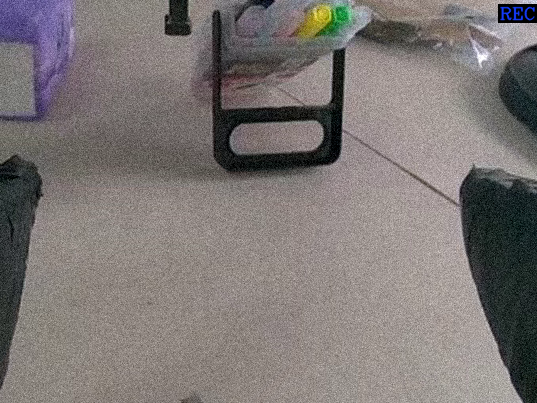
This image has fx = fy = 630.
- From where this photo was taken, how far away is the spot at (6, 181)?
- Approx. 3.6 inches.
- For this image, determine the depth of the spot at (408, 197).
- Approx. 14.5 inches.
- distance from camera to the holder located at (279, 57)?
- Approx. 13.4 inches.
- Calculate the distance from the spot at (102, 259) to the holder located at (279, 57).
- Approx. 5.7 inches.
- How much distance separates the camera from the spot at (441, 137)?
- Approx. 16.7 inches.
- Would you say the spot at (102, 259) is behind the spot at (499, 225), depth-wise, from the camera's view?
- Yes.
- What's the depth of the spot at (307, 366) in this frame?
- Approx. 10.5 inches.
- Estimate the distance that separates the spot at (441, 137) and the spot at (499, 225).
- Approx. 13.5 inches.
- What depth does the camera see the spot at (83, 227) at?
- Approx. 12.0 inches.
